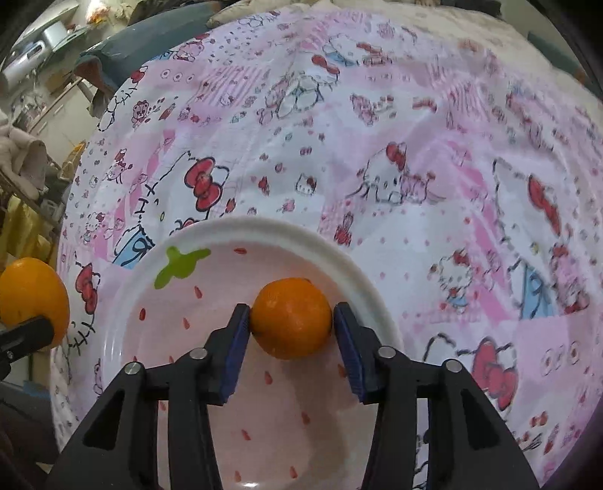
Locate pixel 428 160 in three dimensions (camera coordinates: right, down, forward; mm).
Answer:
(113, -76, 159)

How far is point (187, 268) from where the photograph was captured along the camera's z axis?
155 mm

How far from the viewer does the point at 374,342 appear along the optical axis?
0.09 metres

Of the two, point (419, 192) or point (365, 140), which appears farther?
point (365, 140)

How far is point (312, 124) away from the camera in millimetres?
179

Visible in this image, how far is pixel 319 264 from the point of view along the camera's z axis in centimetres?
13.5

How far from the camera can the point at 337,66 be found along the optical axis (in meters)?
0.23

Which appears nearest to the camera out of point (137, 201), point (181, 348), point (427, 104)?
point (181, 348)

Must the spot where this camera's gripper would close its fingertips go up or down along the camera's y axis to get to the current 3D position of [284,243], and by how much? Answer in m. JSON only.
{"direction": "up", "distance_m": 0.041}

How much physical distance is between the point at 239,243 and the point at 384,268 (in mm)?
95

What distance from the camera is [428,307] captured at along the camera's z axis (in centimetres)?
11.5

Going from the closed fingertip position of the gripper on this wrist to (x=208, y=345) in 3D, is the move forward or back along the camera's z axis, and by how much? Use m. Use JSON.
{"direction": "back", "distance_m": 0.045}

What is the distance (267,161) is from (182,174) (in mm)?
90

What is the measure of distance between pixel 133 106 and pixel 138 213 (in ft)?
0.70

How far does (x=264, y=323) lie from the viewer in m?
0.11

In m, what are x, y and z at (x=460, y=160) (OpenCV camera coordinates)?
(0.144, -0.078, 0.150)

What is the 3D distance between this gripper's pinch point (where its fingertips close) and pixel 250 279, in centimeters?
4.0

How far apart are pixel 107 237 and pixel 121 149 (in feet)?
0.48

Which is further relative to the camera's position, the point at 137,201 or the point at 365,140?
the point at 137,201

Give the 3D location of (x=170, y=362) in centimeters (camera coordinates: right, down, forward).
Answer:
(-8.9, 8.1, 13.8)

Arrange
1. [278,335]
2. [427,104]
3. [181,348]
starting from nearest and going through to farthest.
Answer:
[278,335]
[181,348]
[427,104]

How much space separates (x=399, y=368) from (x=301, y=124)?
0.626 ft

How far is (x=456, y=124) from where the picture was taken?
167 mm

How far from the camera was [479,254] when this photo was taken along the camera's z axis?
0.376ft

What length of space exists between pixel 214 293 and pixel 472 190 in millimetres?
208

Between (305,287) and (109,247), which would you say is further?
(109,247)

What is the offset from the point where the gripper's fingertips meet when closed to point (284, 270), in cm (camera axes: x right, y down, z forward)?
(-0.6, -2.5, 1.6)
